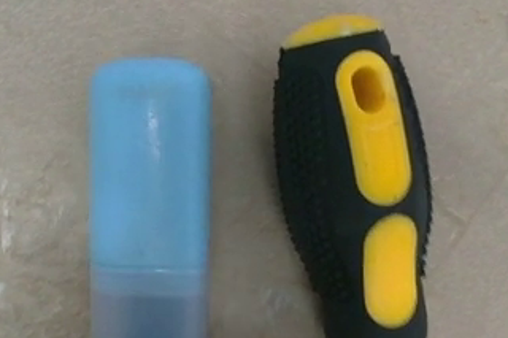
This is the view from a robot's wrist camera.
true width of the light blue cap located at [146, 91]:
23 millimetres
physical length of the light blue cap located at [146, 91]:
40 millimetres
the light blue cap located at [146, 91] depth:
127 millimetres
